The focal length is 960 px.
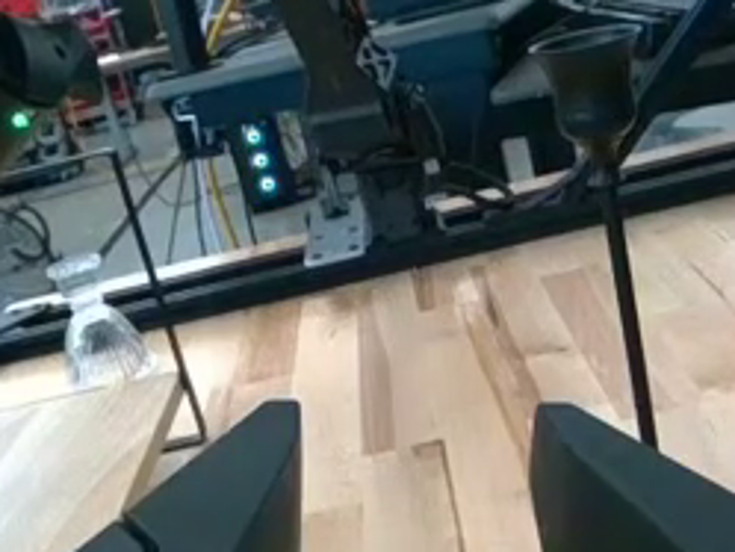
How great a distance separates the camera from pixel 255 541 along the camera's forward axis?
75 millimetres

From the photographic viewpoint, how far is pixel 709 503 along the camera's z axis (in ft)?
0.261

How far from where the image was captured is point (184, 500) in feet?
0.256

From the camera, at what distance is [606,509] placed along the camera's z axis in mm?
84

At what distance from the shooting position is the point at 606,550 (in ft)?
0.277
